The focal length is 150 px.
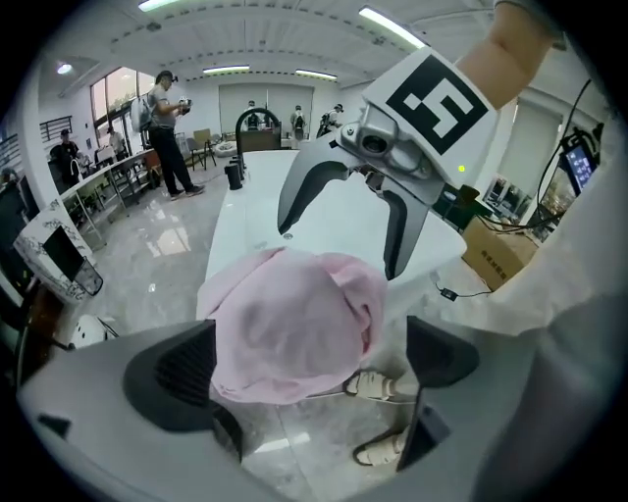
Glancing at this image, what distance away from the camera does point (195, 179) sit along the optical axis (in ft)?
7.426

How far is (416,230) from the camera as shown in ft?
0.411

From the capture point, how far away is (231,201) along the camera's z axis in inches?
15.65

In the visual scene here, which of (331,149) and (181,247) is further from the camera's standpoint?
(181,247)

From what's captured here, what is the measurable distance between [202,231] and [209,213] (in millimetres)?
363

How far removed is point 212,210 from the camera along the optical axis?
1.474 meters

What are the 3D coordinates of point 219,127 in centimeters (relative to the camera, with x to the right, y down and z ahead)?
(-368.2, -479.0, 419.1)

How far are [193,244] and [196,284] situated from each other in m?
0.457

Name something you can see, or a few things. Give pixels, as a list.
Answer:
- cloth (288,328)

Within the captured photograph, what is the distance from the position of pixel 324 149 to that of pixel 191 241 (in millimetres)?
1426

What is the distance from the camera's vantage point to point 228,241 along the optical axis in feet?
0.937

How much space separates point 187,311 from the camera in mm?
661

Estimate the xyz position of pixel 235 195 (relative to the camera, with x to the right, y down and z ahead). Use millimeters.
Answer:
(-254, -177, 429)

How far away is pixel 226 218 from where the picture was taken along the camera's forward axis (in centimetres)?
33.7

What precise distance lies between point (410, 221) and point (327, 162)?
0.315ft

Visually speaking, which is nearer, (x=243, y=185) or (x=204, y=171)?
(x=243, y=185)

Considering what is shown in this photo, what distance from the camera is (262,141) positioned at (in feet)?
5.512

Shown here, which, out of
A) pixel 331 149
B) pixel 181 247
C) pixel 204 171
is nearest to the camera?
pixel 331 149
